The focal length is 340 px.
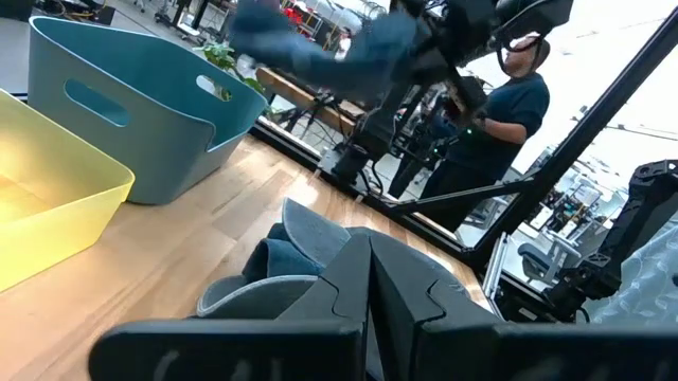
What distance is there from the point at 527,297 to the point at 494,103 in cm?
107.7

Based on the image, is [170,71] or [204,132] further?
[170,71]

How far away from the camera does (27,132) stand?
291 millimetres

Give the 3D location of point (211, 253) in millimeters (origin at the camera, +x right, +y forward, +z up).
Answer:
(-127, 336, -59)

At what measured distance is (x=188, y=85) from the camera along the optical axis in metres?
0.548

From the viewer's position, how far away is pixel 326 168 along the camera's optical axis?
0.710 metres

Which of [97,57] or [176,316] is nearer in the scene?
[176,316]

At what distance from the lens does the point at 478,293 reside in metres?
0.626

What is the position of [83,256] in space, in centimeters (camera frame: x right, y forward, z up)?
(-19.6, 25.8, -4.8)

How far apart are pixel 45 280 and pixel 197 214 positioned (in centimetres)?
15.6

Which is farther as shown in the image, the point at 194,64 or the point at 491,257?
the point at 491,257

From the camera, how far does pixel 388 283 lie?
7.8 centimetres

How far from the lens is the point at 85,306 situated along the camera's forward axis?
228 mm

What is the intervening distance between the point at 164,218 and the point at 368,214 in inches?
14.93

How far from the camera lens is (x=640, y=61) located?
631mm

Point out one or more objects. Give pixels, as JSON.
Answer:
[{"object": "person", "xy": [509, 118]}]

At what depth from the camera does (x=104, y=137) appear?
332 mm

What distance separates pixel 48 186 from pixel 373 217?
470 mm
